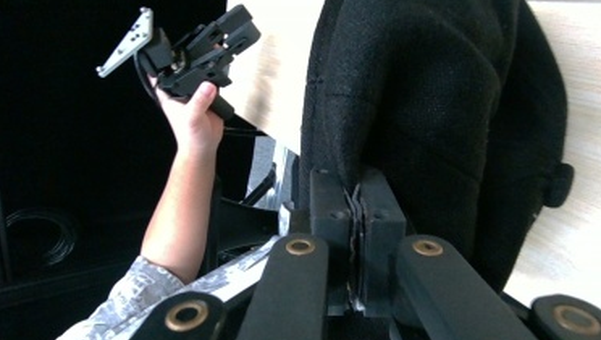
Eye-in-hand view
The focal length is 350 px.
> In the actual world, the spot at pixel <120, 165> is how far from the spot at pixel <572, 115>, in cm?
~135.7 centimetres
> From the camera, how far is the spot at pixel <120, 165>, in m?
~1.291 metres
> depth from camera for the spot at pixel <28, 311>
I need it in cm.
~116.9 centimetres
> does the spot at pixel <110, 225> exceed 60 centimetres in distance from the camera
yes
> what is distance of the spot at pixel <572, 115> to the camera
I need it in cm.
~21.1 centimetres
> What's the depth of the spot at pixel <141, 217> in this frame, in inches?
~56.7 inches
